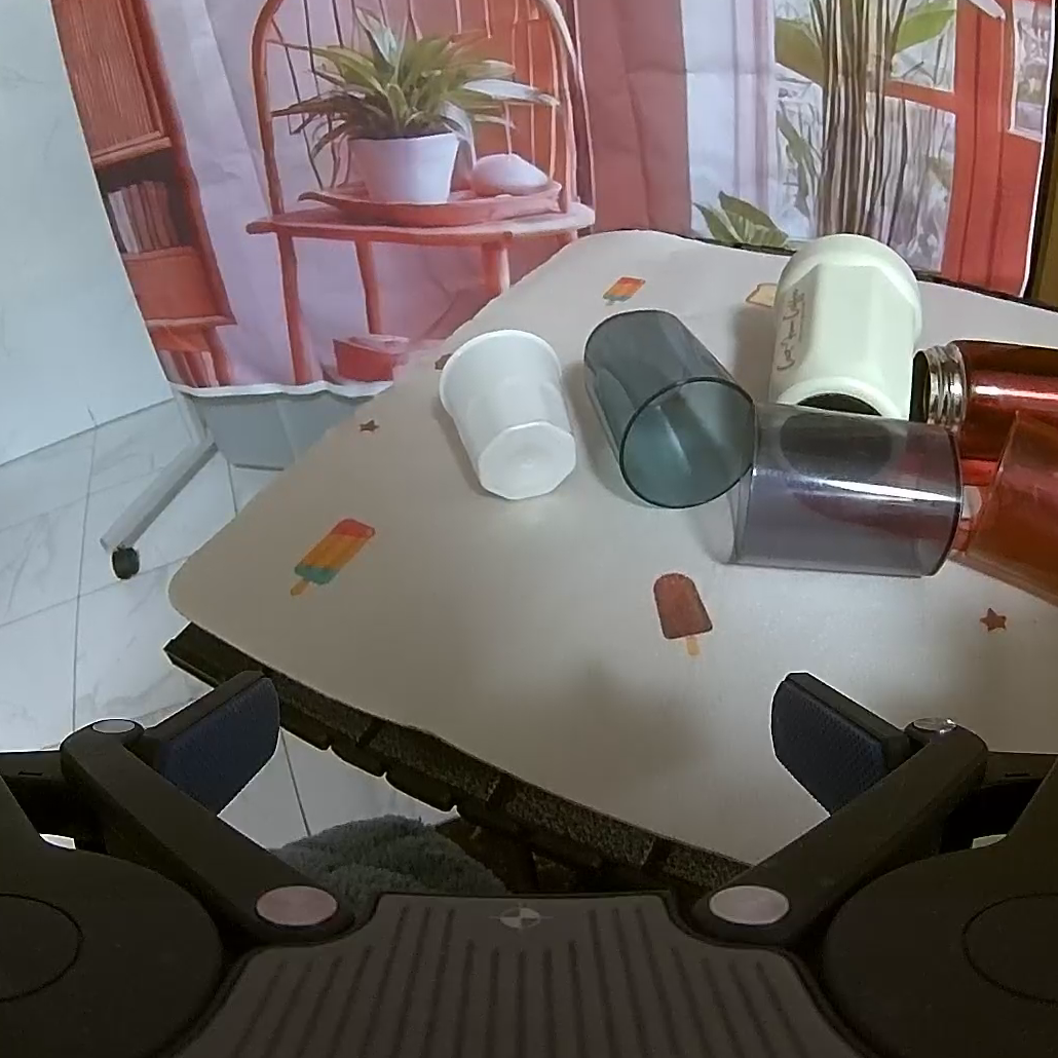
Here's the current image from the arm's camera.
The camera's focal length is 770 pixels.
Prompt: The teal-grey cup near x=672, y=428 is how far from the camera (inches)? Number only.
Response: 12.9

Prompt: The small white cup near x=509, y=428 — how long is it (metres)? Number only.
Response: 0.085

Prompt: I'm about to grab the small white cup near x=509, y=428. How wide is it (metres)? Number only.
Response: 0.055

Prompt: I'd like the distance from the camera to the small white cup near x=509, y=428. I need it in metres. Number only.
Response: 0.342

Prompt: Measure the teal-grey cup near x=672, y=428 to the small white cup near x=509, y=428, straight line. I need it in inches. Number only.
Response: 2.8

